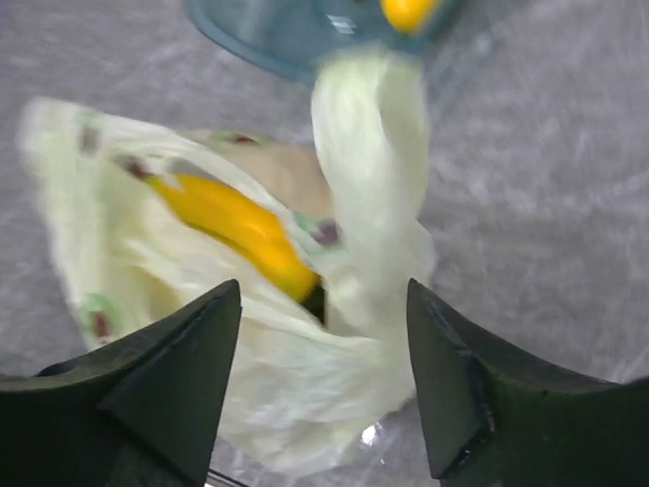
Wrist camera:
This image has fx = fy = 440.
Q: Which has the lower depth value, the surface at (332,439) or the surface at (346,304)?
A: the surface at (346,304)
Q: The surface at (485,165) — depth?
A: 14.5 in
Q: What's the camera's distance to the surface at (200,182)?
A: 11.1 in
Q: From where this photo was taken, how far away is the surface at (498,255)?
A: 13.7 in
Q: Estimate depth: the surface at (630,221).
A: 12.6 in
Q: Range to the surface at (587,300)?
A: 12.5 in
